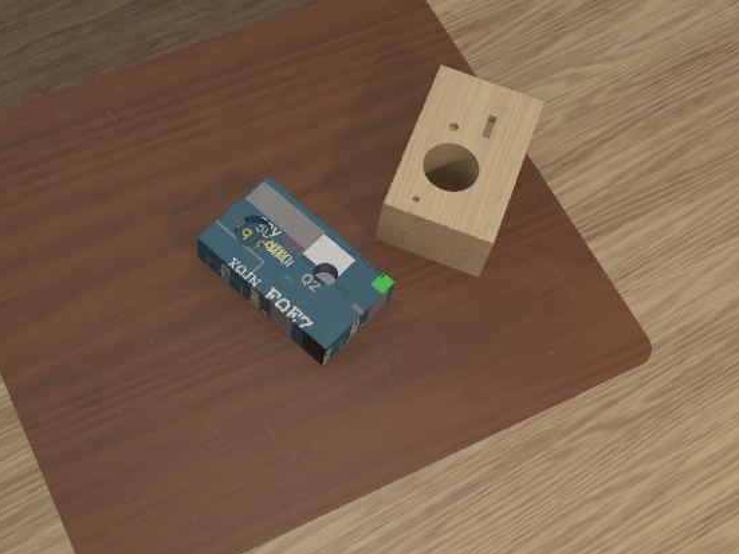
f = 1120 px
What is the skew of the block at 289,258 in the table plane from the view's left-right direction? around 41°
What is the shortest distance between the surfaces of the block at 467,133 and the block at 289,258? around 2.4 centimetres
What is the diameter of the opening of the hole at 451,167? around 3.3 centimetres
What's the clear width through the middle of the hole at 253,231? around 2.1 centimetres
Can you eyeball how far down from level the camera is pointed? around 62°
